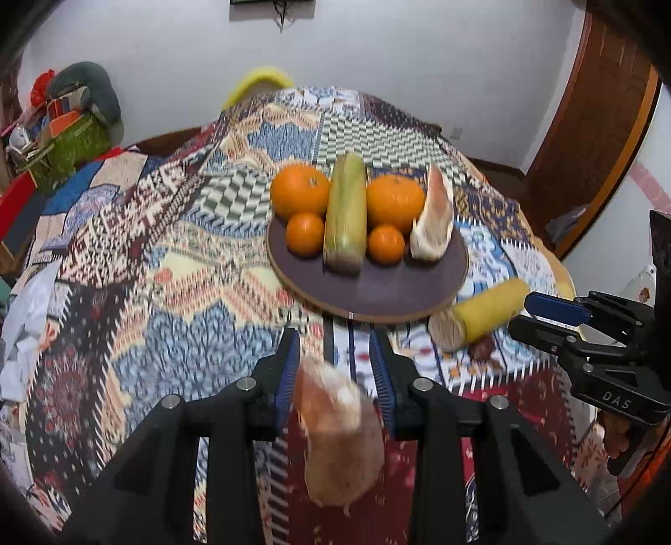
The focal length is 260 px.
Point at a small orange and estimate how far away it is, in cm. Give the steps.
Location: (385, 241)
Opposite edges: (386, 224), (386, 265)
Size in pixels = 265 − 224 = 41 px
Real size ≈ 3.6 cm
Distance from the camera = focal length × real size ÷ size in pixels = 260 × 3.6 ÷ 41 = 22.8 cm
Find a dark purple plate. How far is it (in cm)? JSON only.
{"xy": [406, 292], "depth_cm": 21.3}
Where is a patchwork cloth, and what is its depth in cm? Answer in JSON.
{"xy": [173, 299], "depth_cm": 17.4}
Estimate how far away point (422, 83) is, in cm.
115.8
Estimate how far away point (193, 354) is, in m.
0.153
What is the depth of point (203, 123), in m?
1.143
